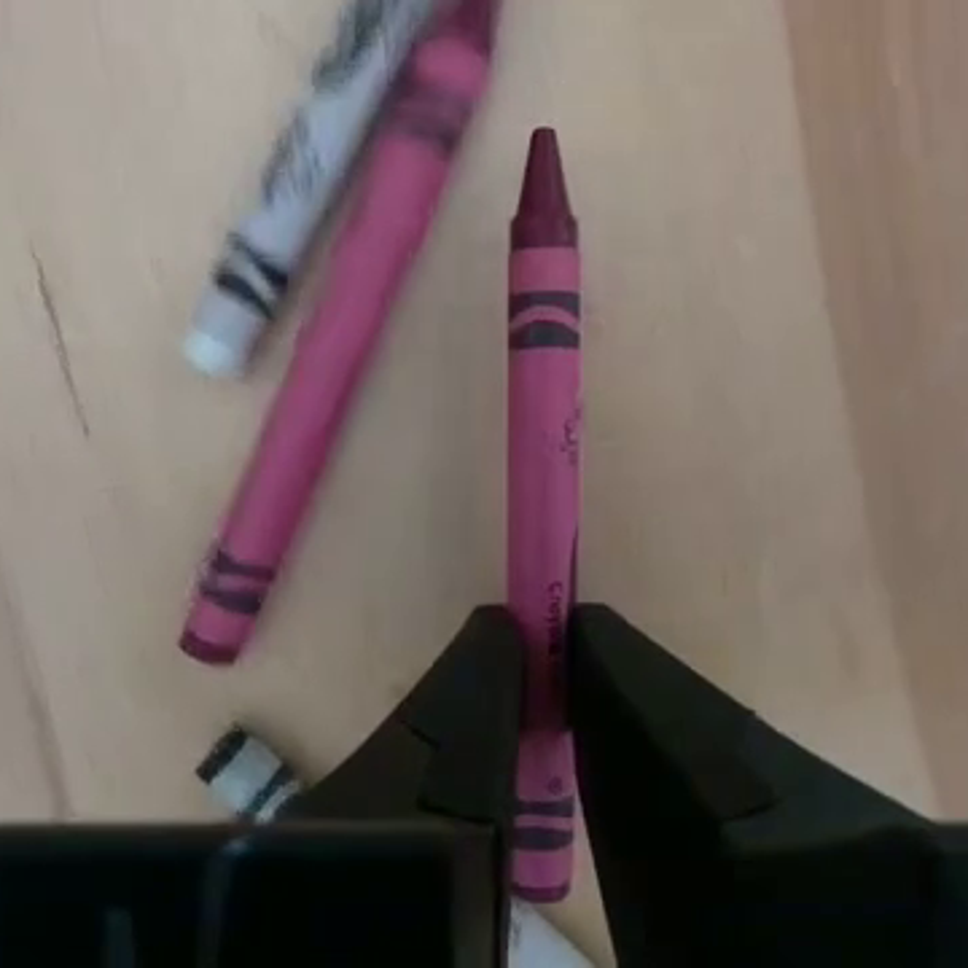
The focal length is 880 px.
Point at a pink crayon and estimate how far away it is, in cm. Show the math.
Location: (544, 334)
Edges: (543, 130), (543, 902)
Span in the image = 902 - 130 = 772 px
Real span ≈ 9.1 cm
Distance = focal length × real span / span in the image = 880 × 9.1 / 772 = 10.4 cm
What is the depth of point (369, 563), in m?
0.114
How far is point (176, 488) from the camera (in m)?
0.113
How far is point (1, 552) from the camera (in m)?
0.114
